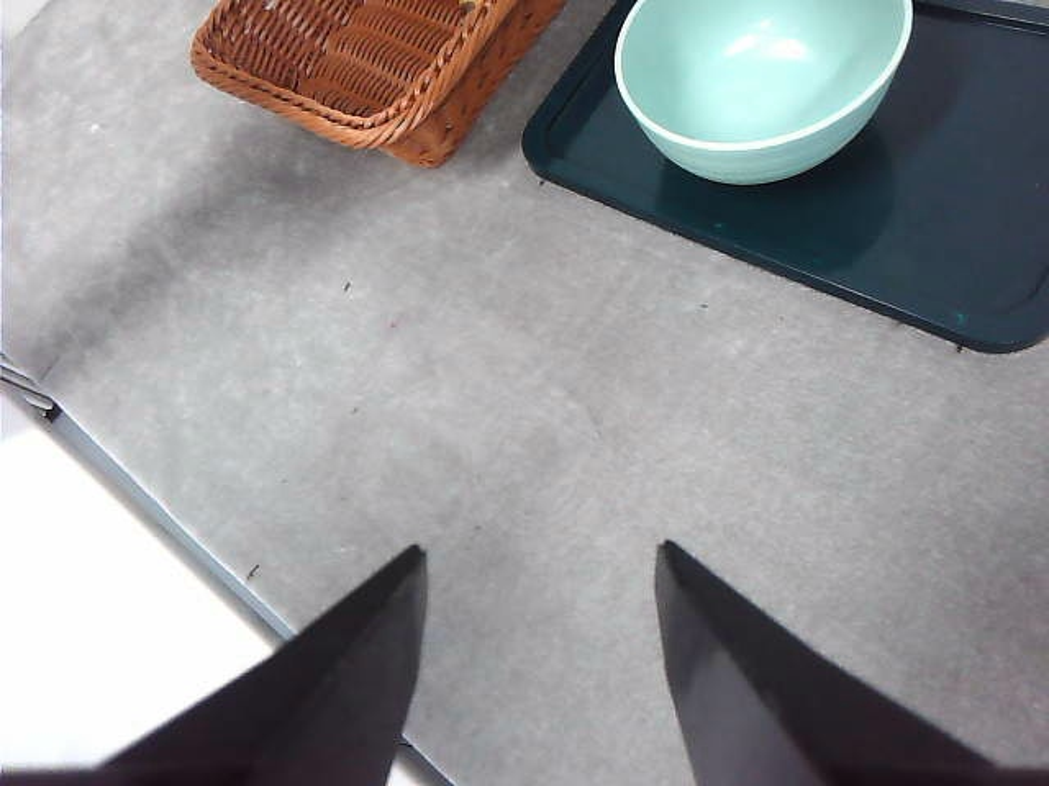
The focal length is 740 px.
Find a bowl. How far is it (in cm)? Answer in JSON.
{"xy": [762, 84], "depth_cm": 36.6}
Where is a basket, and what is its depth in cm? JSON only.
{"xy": [369, 67], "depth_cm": 46.6}
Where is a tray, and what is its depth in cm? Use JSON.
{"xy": [935, 230], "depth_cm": 31.2}
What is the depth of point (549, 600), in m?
0.31
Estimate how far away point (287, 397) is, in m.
0.40
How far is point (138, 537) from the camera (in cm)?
38.7
